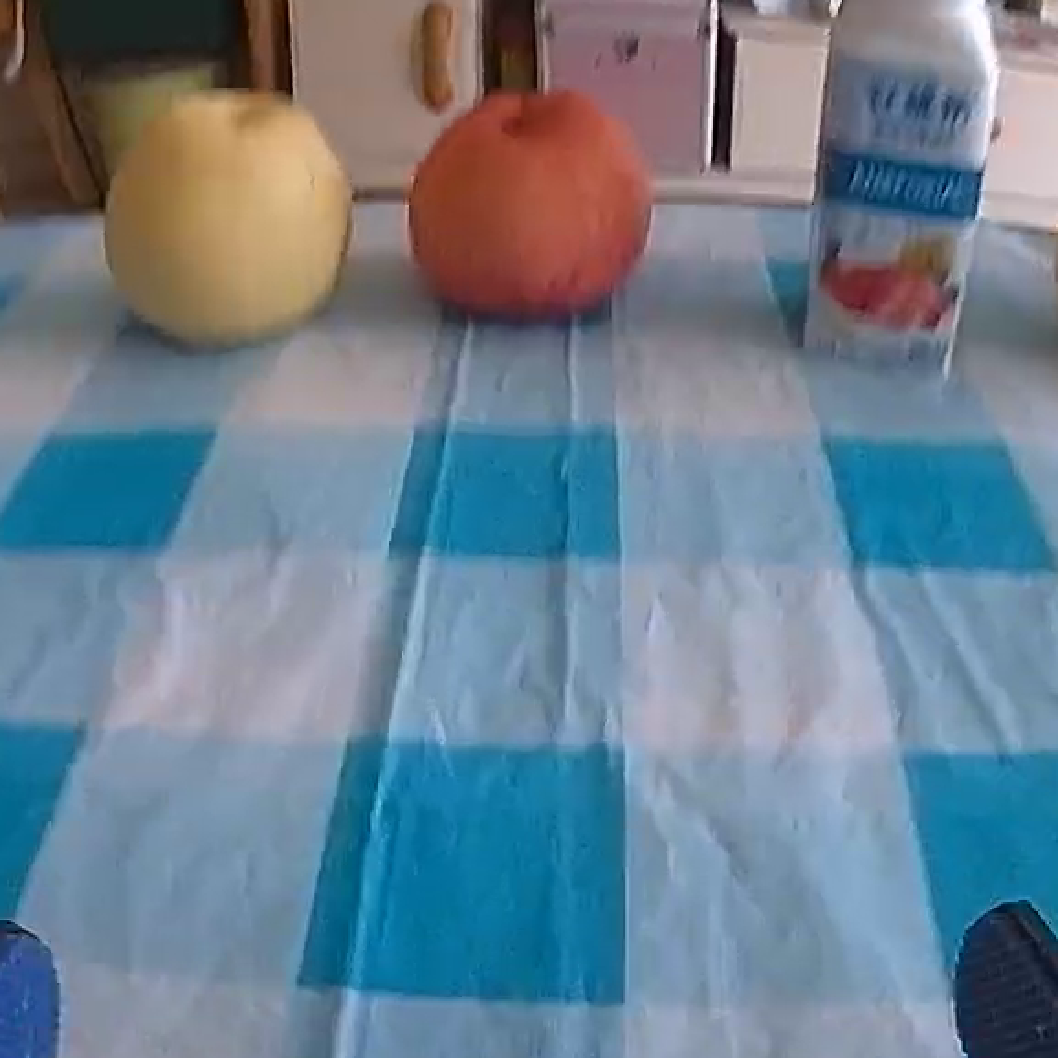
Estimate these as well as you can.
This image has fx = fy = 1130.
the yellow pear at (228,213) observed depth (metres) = 0.300
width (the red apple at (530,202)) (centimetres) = 7.4
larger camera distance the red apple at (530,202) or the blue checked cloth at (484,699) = red apple
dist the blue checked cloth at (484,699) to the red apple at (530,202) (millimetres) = 159
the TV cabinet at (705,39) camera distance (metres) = 1.183
